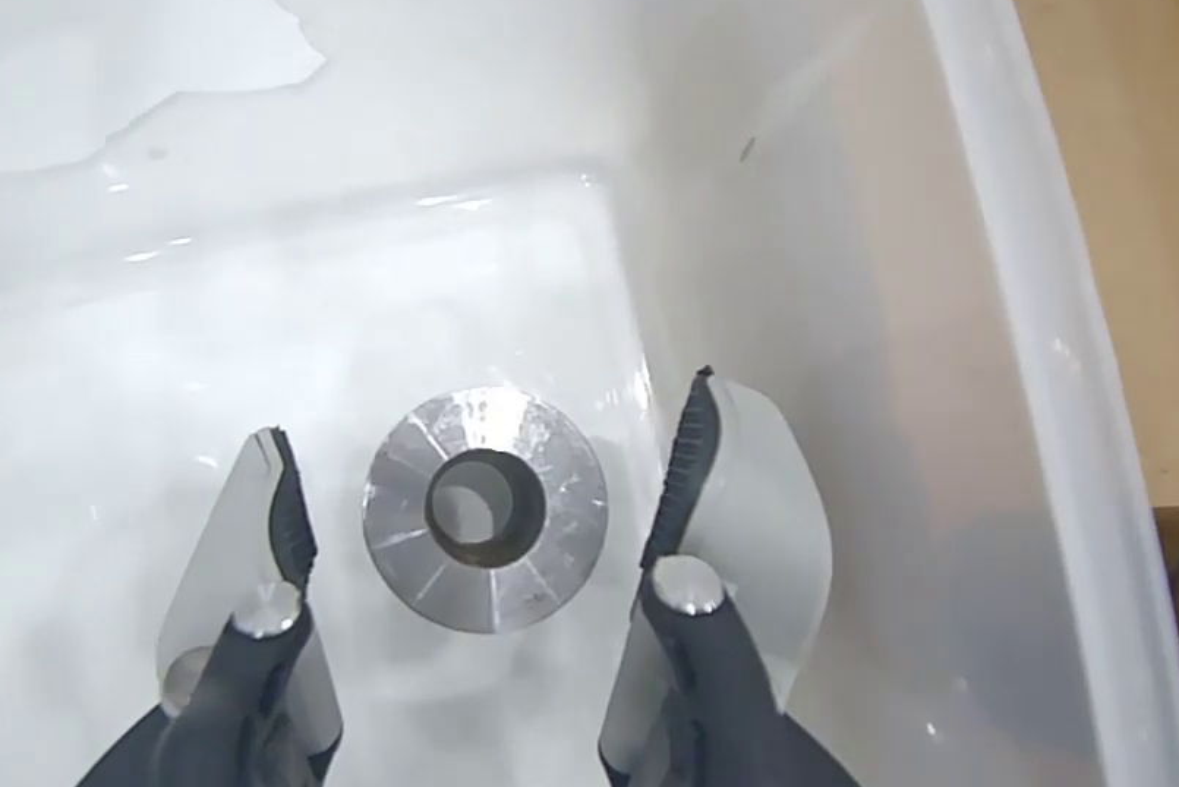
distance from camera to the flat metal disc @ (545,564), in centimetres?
About 10.7 centimetres

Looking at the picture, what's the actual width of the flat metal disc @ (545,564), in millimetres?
About 39 millimetres

